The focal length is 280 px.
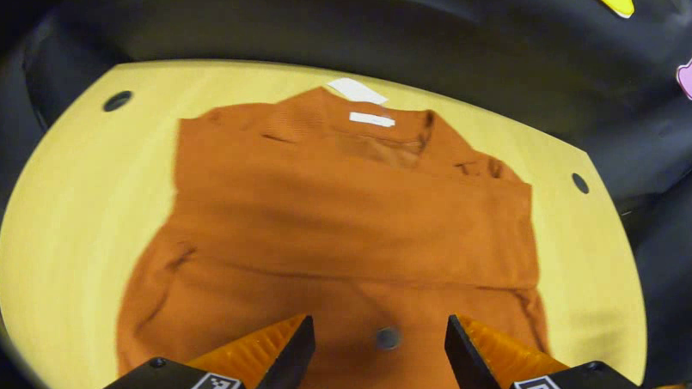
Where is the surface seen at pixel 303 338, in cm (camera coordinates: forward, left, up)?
(12.6, 2.5, -8.5)

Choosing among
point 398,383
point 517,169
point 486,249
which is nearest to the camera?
point 398,383

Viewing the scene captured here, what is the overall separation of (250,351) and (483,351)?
10.2cm

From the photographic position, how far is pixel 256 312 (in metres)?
0.192

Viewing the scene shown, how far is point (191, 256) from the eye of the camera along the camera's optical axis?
0.687ft

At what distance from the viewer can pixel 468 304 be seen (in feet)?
0.716

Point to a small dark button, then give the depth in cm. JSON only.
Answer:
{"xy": [388, 338], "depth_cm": 19.2}

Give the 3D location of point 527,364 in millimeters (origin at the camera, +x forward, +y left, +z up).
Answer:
(69, -67, -75)

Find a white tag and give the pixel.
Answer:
[371,119]

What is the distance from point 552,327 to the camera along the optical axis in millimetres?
217

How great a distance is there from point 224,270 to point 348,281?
10.6cm

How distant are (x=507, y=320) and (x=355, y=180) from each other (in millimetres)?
225

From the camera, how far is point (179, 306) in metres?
0.180

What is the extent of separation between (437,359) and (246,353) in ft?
0.556

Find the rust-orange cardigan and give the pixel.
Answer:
(347, 242)

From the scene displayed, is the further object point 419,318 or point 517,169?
point 517,169

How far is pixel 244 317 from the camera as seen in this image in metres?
0.187

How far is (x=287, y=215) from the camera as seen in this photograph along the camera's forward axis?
241 mm

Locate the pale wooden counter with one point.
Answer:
(71, 224)

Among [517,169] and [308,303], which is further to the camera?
[517,169]

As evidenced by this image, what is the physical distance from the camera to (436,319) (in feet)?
0.676
